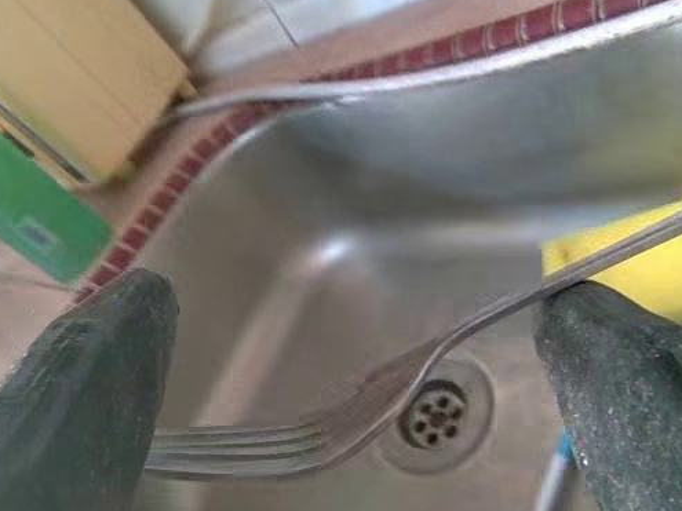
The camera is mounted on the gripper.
[request] Is the gap between the camera and the spot at x=611, y=212 smaller than 80 centimeters?
[reply] Yep
[request] Tell me how far into the scene the spot at x=481, y=400 sits, measured from the camera.
[reply] About 35 centimeters from the camera.
[request] What's the camera's distance to the spot at x=613, y=303?
[reply] It's 9 centimeters away.
[request] Estimate depth: the spot at x=99, y=300.
[reply] Looks like 8 centimeters.
[request] dist the spot at x=613, y=303 to the spot at x=500, y=364?
[reply] It comes to 28 centimeters.
[request] How far back from the lens is the spot at x=290, y=146?
[reply] Somewhere near 43 centimeters.
